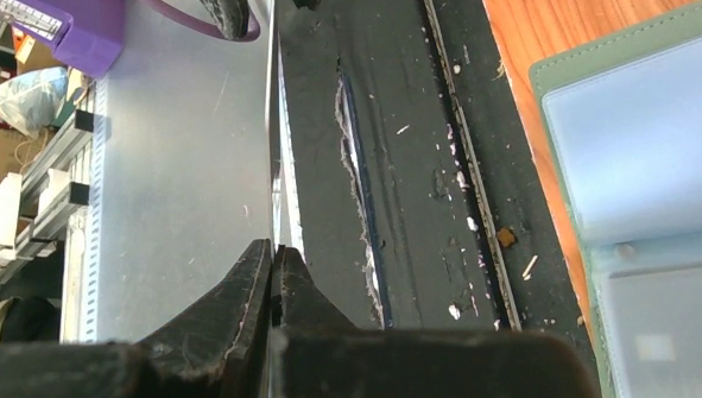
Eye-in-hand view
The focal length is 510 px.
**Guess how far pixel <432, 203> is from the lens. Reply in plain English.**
Approximately 27.4 centimeters.

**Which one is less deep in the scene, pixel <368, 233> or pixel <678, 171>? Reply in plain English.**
Pixel <678, 171> is closest.

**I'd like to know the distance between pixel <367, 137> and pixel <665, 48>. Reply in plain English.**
It's about 16.2 centimeters.

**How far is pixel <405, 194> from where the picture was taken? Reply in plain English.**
Estimated at 28.7 centimeters.

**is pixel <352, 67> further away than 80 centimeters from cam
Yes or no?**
No

